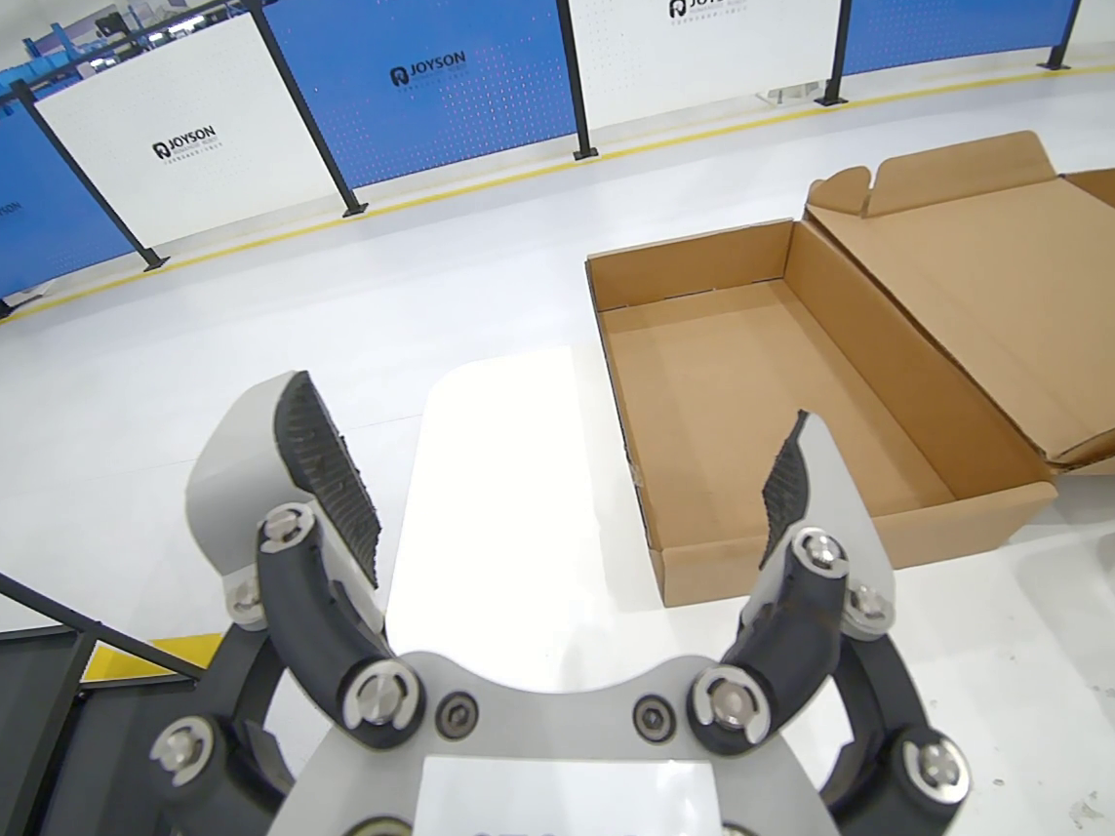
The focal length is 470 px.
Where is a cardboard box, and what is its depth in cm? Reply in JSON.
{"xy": [727, 333], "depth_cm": 44.5}
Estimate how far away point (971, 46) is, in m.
2.41
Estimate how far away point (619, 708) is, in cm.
6.0
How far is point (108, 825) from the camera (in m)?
0.69
